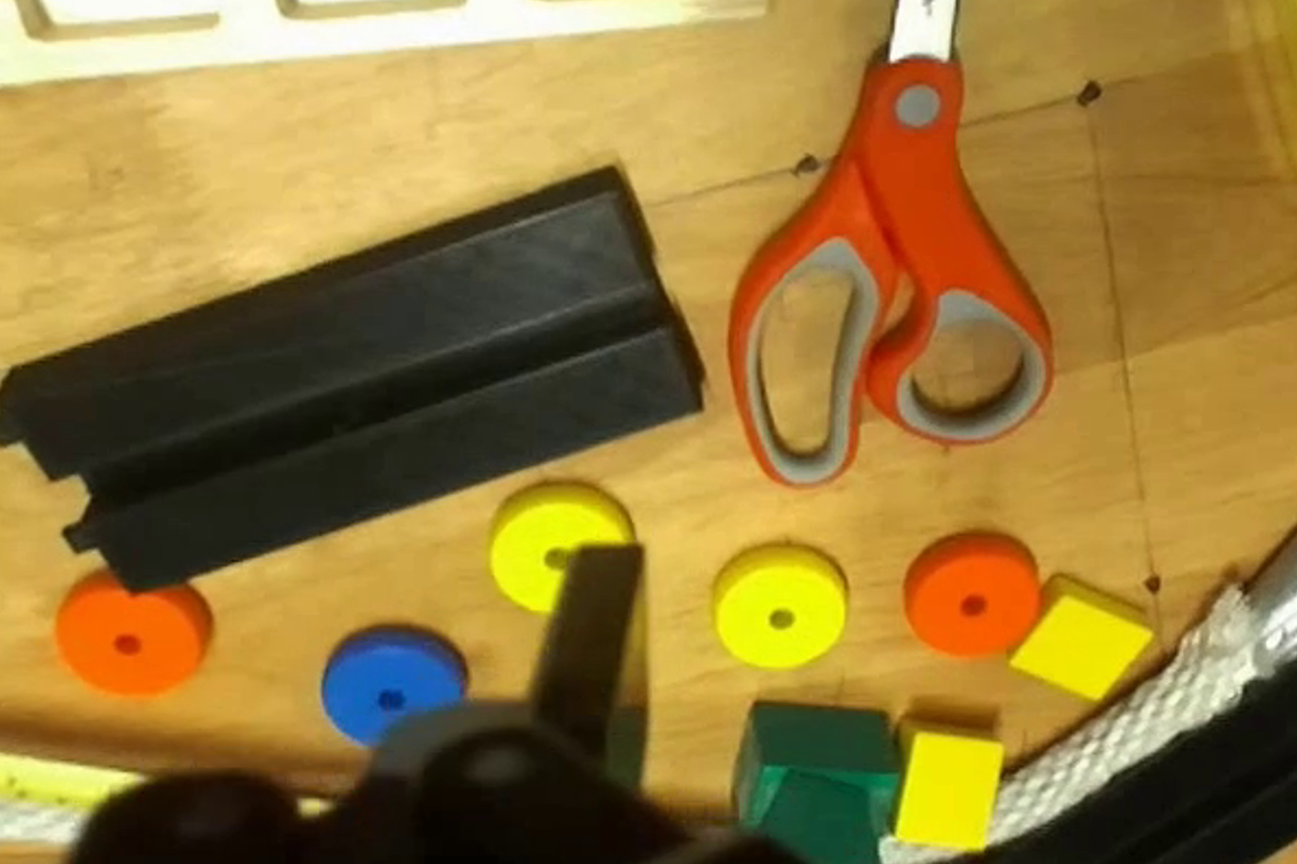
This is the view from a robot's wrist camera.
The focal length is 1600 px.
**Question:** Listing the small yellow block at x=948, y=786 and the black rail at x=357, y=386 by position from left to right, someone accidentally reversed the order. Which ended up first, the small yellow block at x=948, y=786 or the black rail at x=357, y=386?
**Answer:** the small yellow block

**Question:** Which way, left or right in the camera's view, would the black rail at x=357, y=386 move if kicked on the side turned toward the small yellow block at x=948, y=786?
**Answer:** left

